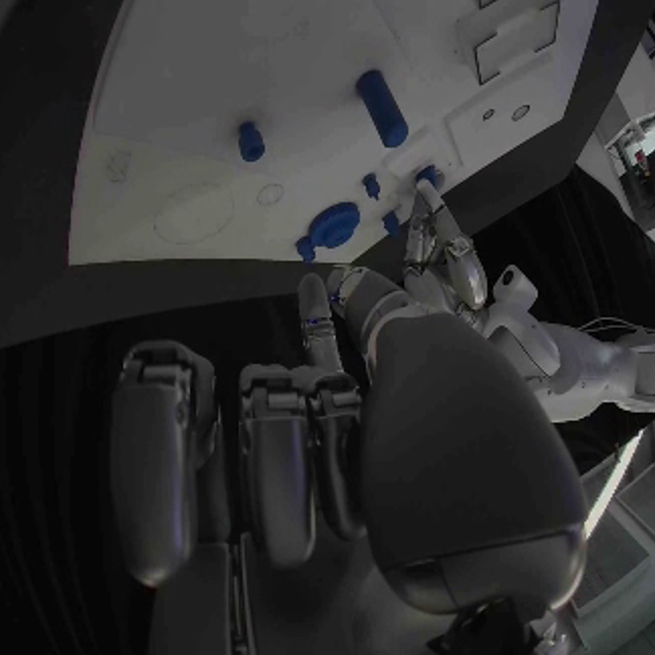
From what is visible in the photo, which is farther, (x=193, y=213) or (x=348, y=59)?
(x=193, y=213)

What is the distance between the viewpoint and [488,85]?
0.171 metres

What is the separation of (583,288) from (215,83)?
154.6 cm

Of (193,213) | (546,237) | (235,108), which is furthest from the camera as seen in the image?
(546,237)

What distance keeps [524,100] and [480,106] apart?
61 mm

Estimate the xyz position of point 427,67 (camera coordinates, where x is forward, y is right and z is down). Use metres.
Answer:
(0.146, 0.062, -0.146)

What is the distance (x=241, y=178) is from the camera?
0.609 feet

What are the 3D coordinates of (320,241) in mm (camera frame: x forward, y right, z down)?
(303, -9, -77)

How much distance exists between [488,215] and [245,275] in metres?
0.580

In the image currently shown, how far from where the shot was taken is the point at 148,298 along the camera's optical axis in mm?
265

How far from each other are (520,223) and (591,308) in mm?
504

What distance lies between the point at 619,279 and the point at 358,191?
1.657m

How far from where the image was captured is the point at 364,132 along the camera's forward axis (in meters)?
0.173

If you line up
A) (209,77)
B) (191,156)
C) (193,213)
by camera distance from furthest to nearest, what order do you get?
(193,213) → (191,156) → (209,77)

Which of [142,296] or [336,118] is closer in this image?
[336,118]

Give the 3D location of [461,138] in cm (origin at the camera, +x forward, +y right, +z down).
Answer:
(22.7, 12.9, -15.7)

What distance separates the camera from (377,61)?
0.400 ft

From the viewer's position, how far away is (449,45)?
0.131 m

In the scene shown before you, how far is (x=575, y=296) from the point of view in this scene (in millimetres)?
966

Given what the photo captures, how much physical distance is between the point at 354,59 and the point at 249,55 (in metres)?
0.055

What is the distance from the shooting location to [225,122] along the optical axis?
0.124 metres

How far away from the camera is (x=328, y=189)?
0.811ft
